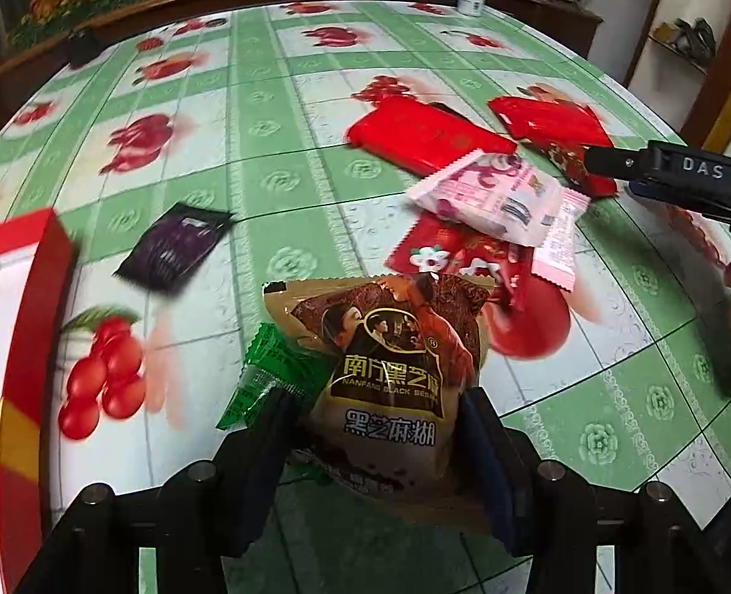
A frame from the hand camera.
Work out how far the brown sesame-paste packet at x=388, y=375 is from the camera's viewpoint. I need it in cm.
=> 9.8 cm
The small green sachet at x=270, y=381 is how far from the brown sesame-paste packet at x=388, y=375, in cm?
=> 4.2 cm
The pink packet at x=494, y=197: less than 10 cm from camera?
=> no
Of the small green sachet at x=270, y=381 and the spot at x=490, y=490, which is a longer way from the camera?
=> the small green sachet at x=270, y=381
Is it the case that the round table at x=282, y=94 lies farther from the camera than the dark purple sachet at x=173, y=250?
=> yes
